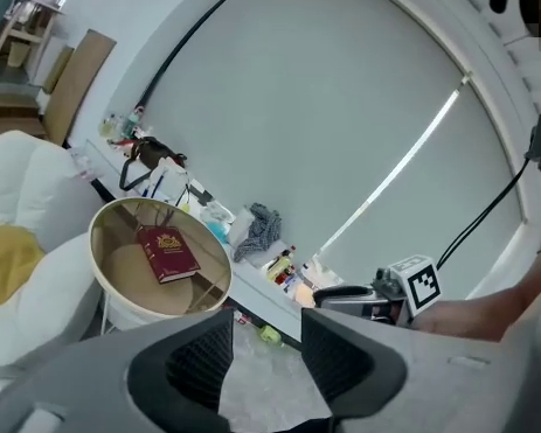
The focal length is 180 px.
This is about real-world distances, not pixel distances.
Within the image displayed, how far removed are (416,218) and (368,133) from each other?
0.717m

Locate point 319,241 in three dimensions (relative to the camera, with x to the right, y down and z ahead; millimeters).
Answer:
(338, 168, 1180)

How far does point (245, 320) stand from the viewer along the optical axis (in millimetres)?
1173

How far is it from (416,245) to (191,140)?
1.852 metres

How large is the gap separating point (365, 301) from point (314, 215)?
0.945 meters

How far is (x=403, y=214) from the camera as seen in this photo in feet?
3.559

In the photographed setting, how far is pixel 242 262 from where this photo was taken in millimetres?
1081

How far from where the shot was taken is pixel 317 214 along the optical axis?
114.1 centimetres

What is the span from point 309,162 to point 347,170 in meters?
0.255

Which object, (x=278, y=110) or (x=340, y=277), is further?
(x=340, y=277)

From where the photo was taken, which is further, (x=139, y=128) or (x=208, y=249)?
(x=139, y=128)

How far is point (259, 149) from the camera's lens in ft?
3.572

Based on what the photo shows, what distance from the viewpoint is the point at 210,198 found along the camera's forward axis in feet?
3.933

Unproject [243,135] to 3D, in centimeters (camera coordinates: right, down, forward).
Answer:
(-17.4, -52.0, 108.2)

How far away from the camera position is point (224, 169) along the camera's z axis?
45.05 inches

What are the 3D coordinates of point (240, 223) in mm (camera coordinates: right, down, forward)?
(-188, 43, 1080)

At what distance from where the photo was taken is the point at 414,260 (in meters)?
0.235

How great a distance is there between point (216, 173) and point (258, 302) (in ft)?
3.069

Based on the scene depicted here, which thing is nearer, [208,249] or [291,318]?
[208,249]

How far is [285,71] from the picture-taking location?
956mm

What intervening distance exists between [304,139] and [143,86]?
4.170 ft
